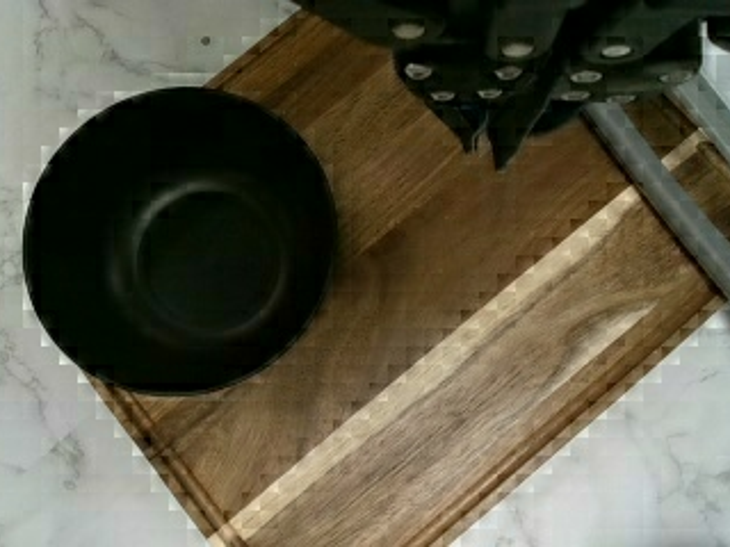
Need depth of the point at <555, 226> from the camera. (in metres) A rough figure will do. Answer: 0.43
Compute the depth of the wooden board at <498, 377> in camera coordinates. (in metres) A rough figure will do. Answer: 0.42
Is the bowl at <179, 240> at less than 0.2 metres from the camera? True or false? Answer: false
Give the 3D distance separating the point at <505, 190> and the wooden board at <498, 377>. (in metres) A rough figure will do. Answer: 0.12
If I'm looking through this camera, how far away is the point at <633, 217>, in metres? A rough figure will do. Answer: 0.43
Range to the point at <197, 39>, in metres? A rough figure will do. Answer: 0.48
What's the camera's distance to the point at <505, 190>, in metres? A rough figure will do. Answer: 0.44
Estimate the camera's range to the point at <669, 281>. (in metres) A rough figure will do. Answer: 0.43
